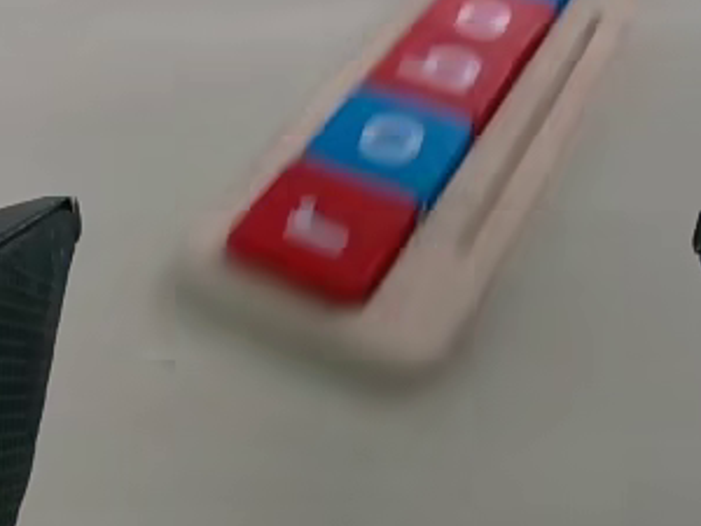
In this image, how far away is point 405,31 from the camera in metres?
0.25

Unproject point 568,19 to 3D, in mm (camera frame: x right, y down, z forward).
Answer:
(65, -72, 269)

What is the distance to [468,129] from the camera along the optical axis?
0.22 metres

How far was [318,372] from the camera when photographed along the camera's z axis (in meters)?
0.18

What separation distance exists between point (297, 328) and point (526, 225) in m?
0.06

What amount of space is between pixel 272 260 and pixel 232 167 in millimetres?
34

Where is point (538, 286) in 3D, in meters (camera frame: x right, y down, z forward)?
(0.040, 0.005, 0.198)

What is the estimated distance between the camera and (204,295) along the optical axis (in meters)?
0.19

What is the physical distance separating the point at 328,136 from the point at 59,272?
5.04 inches

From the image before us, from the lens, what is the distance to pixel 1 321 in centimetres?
7.7

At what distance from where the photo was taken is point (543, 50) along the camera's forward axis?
0.26 metres

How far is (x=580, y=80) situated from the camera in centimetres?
25.2

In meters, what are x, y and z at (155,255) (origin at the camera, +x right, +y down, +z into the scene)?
(-0.042, -0.002, 0.198)

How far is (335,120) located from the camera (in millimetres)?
221

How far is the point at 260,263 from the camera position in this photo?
7.66 inches
